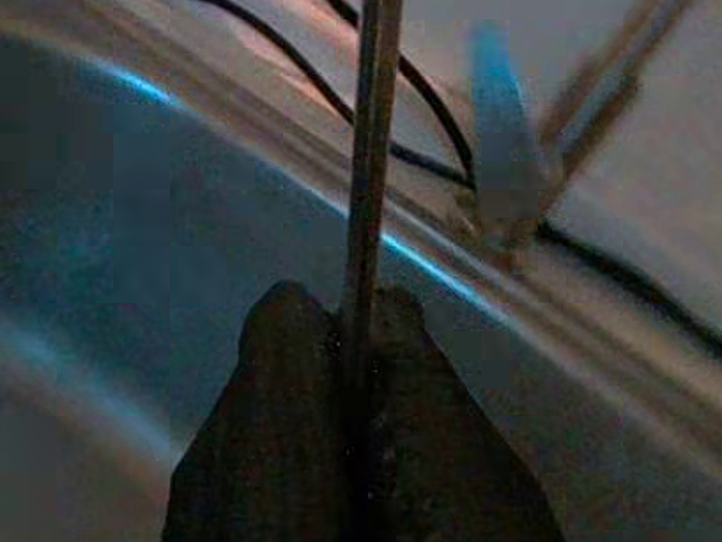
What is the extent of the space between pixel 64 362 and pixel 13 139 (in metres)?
0.116

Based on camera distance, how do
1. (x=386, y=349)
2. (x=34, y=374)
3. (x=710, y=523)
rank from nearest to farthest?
1. (x=386, y=349)
2. (x=710, y=523)
3. (x=34, y=374)

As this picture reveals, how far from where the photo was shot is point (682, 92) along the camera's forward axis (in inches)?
12.80

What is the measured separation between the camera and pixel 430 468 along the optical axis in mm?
64

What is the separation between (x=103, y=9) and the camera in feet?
1.059

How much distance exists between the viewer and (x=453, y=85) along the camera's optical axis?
0.349 meters

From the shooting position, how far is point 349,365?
77 mm

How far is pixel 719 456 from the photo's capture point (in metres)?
0.283

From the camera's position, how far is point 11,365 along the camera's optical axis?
1.091ft

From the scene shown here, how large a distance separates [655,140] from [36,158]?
0.280m

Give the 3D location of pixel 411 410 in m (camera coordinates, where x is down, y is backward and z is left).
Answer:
(0.013, -0.070, -0.005)

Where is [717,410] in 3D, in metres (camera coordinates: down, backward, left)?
(0.057, -0.307, -0.146)

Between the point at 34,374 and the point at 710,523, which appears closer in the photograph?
the point at 710,523

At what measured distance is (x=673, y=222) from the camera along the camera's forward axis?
1.144ft

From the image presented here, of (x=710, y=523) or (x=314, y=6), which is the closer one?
(x=710, y=523)

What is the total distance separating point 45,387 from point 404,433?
31.7cm

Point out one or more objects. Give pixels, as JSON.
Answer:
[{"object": "thin metal rod", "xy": [374, 78]}]

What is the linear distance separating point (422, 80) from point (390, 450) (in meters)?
0.287
